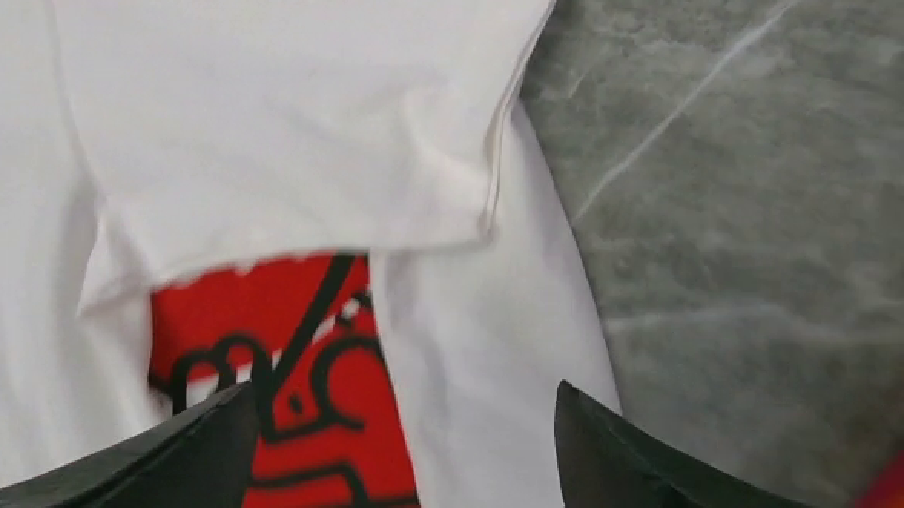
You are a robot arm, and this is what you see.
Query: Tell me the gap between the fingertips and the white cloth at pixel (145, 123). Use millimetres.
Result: 153
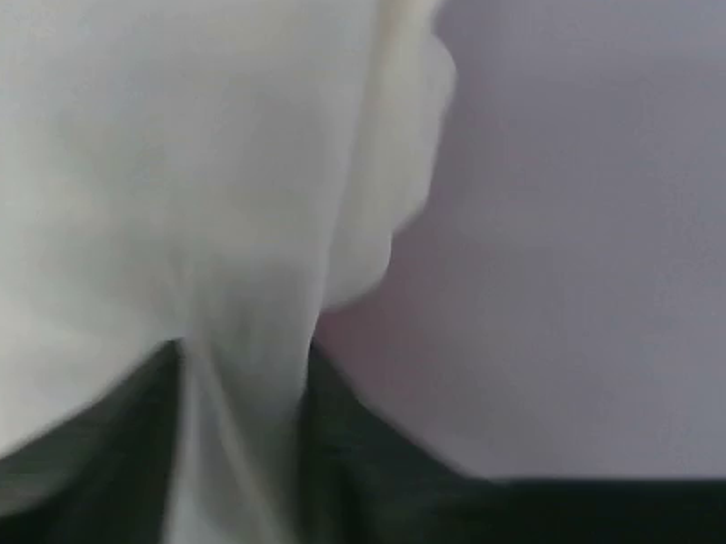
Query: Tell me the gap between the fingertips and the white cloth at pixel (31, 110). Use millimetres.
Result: 74
